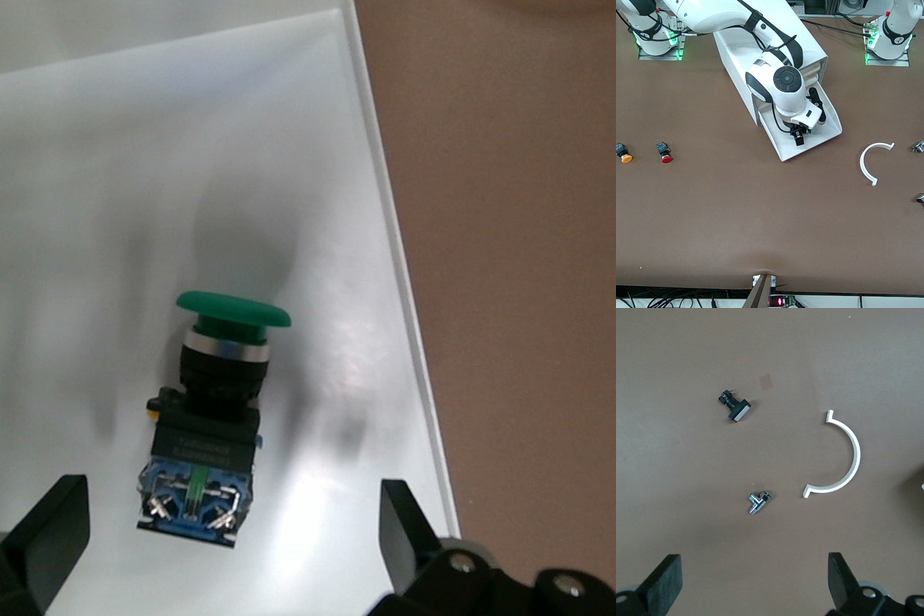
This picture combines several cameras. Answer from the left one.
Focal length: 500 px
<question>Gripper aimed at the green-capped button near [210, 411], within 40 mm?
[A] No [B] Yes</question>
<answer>B</answer>
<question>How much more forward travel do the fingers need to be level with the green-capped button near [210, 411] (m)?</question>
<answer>0.008 m.</answer>
